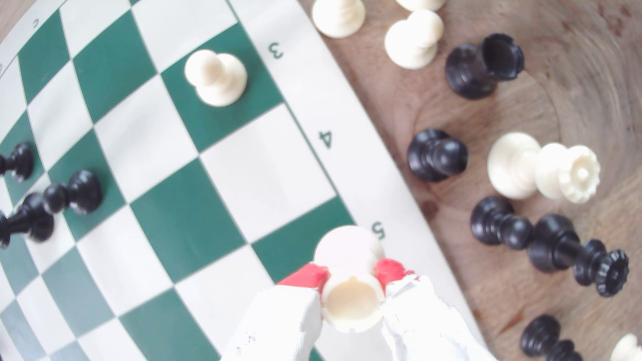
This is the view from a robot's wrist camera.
distance from the surface at 481,199 to the surface at 545,45 is roughly 7.2 centimetres
Relative to the camera, the surface at 545,45 sits at a depth of 14.2 centimetres.
The real-world distance between the surface at 306,218 and the surface at 305,59 is approximately 5.7 centimetres.
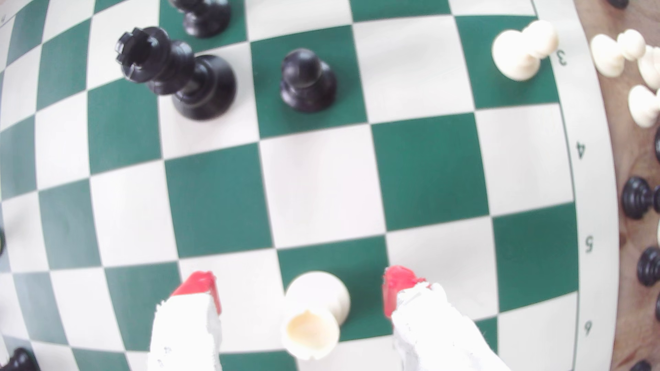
distance from the surface at 578,325 to the surface at 280,106 is roughly 14.4 centimetres
Relative to the camera, the surface at 578,325 sits at a depth of 14.1 centimetres.
The real-world distance between the surface at 579,305 and the surface at 50,115 is approximately 24.1 centimetres.
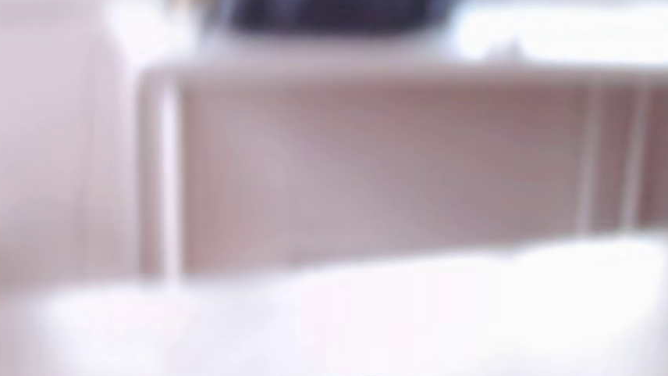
distance from the surface at 284,328 to the surface at 273,371 is roughly 4.2 centimetres
Relative to the camera, the surface at 105,344 sits at a depth of 44.1 centimetres.
The real-world distance between the surface at 334,111 and the surface at 94,271 is approximately 52.0 centimetres.
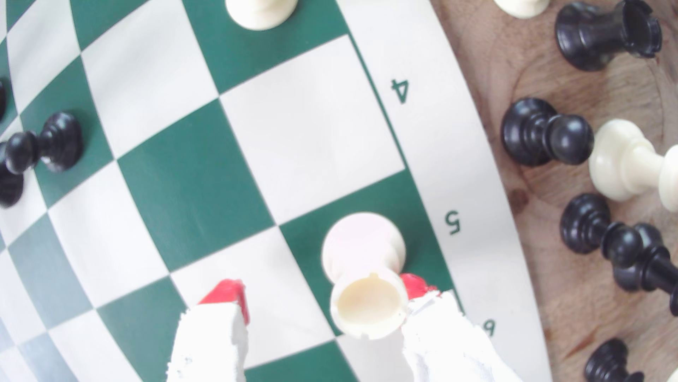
distance from the surface at 79,324 to the surface at 391,277 is roughly 11.6 centimetres
Relative to the camera, the surface at 391,277 sits at a depth of 8.6 centimetres.
The real-world distance between the surface at 588,137 and the surface at 68,117 is approximately 13.9 centimetres.
